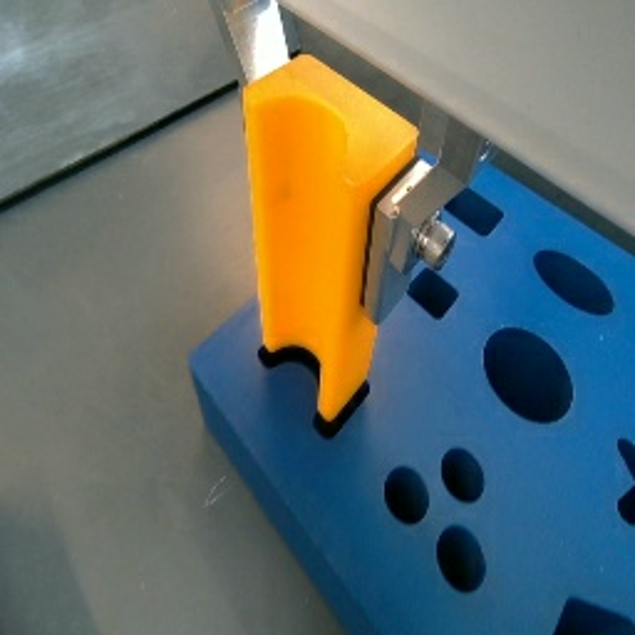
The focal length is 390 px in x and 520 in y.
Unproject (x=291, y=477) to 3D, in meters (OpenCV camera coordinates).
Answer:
(-0.008, 0.051, 0.164)

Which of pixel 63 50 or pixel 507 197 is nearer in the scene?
pixel 507 197

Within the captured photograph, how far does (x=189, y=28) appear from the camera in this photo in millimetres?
392

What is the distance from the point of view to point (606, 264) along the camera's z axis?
23.2 cm

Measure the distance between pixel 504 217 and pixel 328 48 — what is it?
279mm

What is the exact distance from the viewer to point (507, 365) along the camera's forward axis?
22.3cm

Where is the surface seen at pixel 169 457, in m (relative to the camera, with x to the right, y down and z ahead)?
(-0.080, 0.060, 0.219)

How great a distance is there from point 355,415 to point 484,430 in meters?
0.059

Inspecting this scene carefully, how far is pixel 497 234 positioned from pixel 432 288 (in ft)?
0.175

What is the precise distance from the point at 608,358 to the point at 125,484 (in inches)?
10.30

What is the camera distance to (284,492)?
0.529 feet

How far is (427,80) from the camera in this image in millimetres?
80

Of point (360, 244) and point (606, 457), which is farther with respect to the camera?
point (606, 457)

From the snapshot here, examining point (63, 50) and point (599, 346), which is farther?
point (63, 50)

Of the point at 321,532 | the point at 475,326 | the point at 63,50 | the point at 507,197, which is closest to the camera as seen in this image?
the point at 321,532

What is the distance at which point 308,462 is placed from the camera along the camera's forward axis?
0.549 ft

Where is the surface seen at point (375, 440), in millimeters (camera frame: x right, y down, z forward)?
(29, 41, 173)

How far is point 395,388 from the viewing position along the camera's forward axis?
18.6 centimetres

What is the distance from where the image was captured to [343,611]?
166 millimetres

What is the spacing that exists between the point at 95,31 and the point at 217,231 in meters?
0.192

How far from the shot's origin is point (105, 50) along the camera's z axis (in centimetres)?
35.1

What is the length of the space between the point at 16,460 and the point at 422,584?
22.0cm

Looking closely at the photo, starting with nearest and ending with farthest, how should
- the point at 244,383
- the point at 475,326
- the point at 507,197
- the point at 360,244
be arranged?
1. the point at 360,244
2. the point at 244,383
3. the point at 475,326
4. the point at 507,197
